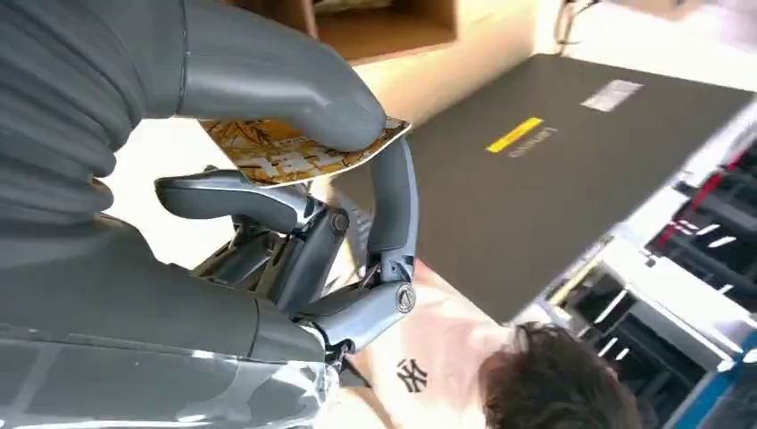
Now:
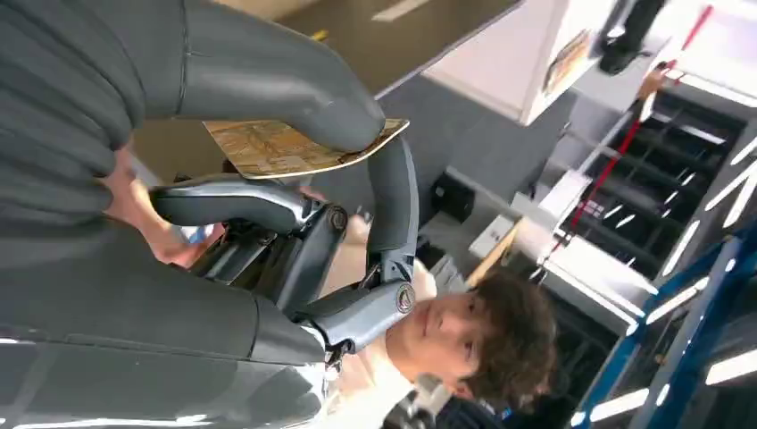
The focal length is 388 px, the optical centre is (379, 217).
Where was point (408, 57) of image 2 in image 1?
[652, 163]
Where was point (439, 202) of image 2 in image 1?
hidden
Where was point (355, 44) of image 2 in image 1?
[581, 136]
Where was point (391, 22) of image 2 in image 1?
[609, 112]
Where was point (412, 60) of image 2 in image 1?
[659, 168]
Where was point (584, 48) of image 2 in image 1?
out of view
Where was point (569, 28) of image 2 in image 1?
out of view
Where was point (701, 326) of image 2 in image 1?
out of view
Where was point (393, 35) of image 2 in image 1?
[620, 130]
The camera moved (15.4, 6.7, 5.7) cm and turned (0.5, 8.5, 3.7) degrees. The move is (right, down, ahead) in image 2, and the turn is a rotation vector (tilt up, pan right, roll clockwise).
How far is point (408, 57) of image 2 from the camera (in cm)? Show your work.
Match in image 1: (652, 163)
Lens distortion: small
Corrected for the turn = (652, 163) rotated by (-0.5, -8.5, -3.7) degrees = (570, 157)
Disparity in x = 570 − 408 = 162 px
Pixels from centre = 570 − 379 = 191 px
Depth = (focal length × move right − pixels from centre × move ahead) / disparity = (388 × 15.4 − 191 × 5.7) / 162 = (5975.2 − 1088.7) / 162 = 4886.5 / 162 = 30.2 cm
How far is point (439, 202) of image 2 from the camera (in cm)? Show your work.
Match in image 1: hidden, so can't triangulate
Depth by eye ≈ 307.2 cm
